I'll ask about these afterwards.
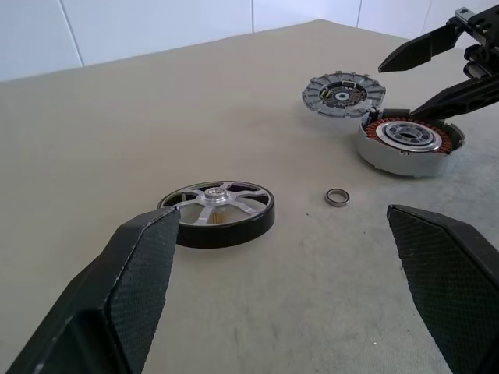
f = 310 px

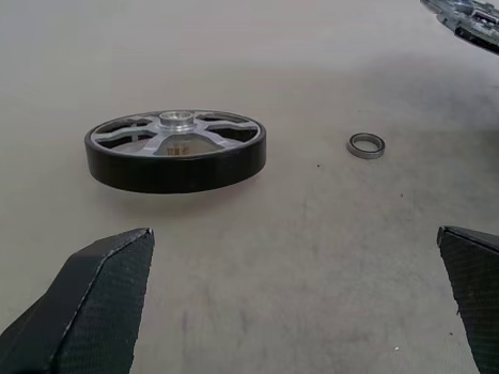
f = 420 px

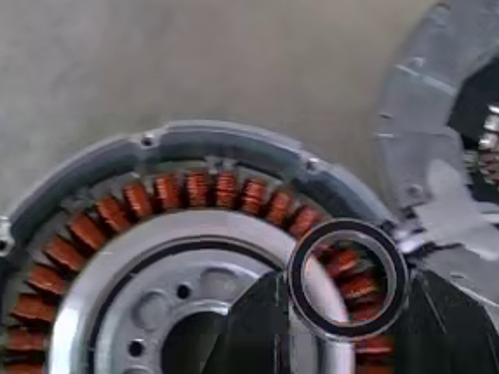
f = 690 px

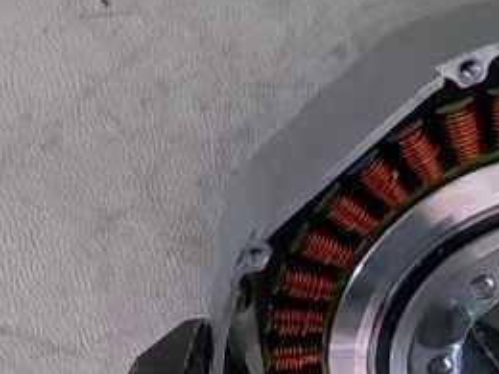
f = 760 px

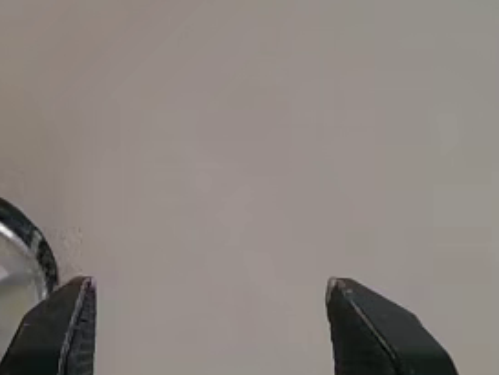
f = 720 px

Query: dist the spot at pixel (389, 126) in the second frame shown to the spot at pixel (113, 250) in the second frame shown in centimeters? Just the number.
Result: 20.7
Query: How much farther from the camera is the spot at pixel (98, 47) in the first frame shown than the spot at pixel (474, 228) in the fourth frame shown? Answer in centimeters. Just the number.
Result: 46.3
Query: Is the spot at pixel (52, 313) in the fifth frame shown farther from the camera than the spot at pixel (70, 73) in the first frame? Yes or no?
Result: no
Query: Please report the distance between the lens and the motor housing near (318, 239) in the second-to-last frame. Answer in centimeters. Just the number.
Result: 9.6
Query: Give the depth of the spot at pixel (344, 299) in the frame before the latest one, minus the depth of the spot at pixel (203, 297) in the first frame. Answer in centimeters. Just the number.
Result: -8.1
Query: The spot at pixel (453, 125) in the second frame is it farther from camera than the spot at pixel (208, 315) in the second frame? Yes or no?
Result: yes
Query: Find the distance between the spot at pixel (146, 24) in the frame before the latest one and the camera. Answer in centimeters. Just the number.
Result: 12.3
